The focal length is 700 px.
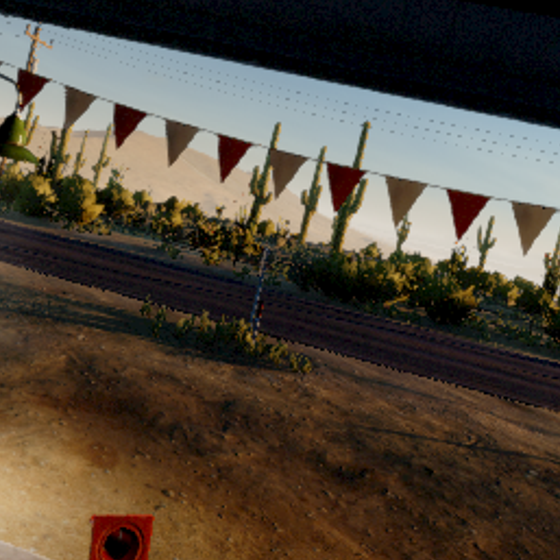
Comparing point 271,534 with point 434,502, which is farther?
point 434,502

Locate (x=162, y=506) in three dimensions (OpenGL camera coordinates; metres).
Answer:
(-1.04, -1.90, -6.27)

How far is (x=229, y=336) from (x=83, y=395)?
463cm

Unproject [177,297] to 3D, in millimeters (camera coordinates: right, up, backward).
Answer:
(-2427, -313, -16252)

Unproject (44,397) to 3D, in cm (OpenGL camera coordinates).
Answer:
(-266, -127, -790)

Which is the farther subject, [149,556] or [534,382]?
[534,382]

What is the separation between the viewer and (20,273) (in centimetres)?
1461

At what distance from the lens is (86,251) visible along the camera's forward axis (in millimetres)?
20982

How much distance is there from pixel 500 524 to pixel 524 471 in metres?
2.19

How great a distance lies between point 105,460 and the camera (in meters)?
6.79

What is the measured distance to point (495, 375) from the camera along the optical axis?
53.6ft

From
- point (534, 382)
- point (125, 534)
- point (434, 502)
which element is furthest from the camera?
point (534, 382)

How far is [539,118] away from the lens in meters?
5.65

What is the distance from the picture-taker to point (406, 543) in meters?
6.97

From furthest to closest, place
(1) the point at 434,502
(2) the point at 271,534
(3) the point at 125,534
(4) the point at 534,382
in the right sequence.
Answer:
(4) the point at 534,382, (1) the point at 434,502, (2) the point at 271,534, (3) the point at 125,534

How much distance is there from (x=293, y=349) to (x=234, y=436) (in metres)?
5.45

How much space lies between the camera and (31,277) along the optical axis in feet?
47.1

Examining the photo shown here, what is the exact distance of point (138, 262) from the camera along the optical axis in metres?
21.4

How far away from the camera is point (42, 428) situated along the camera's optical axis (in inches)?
278

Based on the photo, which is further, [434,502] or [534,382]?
[534,382]

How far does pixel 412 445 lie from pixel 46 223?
2090cm

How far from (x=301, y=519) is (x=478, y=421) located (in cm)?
561

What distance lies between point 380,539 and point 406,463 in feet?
6.97
